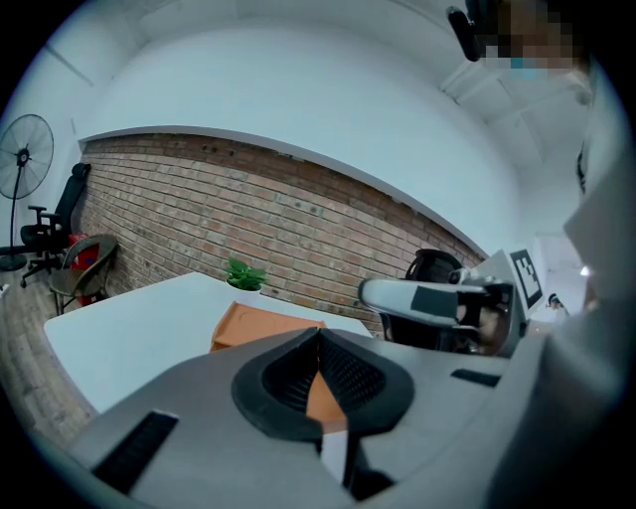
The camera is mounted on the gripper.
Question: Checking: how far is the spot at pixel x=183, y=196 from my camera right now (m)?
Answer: 0.646 m

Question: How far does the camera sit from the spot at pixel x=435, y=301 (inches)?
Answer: 3.7 in

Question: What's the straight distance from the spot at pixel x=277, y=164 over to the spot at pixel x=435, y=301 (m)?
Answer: 0.856 m

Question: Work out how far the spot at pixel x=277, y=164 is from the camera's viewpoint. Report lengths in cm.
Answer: 71.1 cm

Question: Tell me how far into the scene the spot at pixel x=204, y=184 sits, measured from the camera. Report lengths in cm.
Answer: 66.1 cm

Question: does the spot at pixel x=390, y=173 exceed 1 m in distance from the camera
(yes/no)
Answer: No

